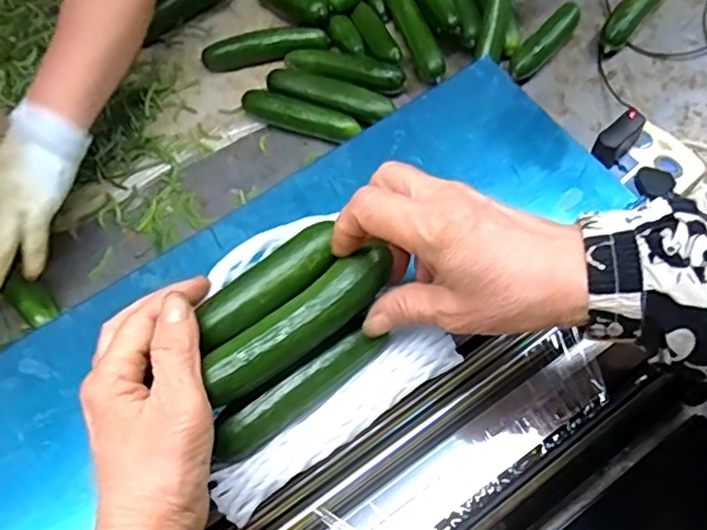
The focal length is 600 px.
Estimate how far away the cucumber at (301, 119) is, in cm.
64.7
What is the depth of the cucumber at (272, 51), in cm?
68.8
